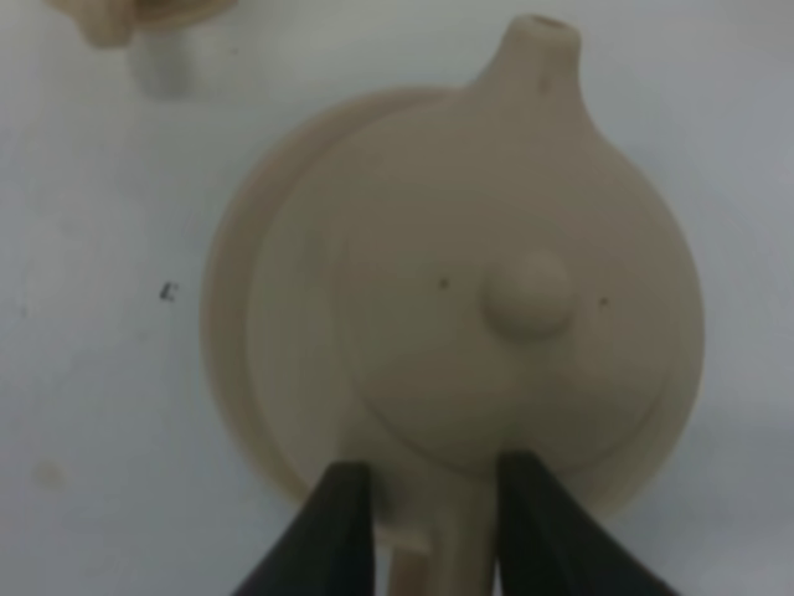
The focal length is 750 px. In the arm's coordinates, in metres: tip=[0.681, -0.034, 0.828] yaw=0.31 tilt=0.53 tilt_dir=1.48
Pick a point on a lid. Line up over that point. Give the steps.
Lid: at (467, 282)
Spot straight below the gripper: (415, 487)
Offset right in the picture: about 0.006 m
Offset up in the picture: about 0.032 m
Picture right, in the arm's axes = (cos(yaw), sin(yaw)) = (cos(0.31), sin(0.31)) = (0.952, 0.305)
Picture up, in the arm's axes = (-sin(yaw), cos(yaw)) = (-0.305, 0.952)
Move = offset right * picture right + offset up * picture up = 0.006 * (0.952, 0.305) + 0.032 * (-0.305, 0.952) = (-0.004, 0.032) m
Target = tip + move = (0.681, -0.034) + (-0.004, 0.032) = (0.677, -0.002) m
Distance to move = sqrt((-0.004)^2 + 0.032^2) = 0.032 m
Lined up before moving (within 0.02 m)? 0.032 >= 0.02, so no
